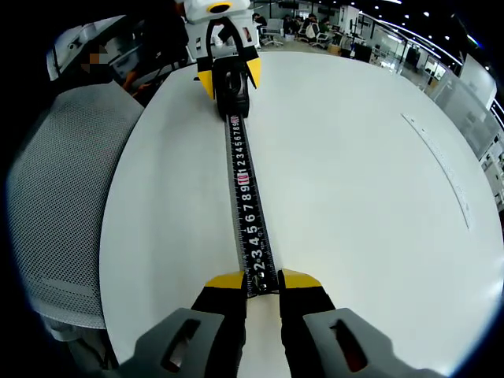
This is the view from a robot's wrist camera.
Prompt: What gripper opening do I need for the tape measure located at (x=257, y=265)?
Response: I'd estimate 2.4 centimeters.

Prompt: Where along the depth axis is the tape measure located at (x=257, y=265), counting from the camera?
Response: 11.4 centimeters, roughly.

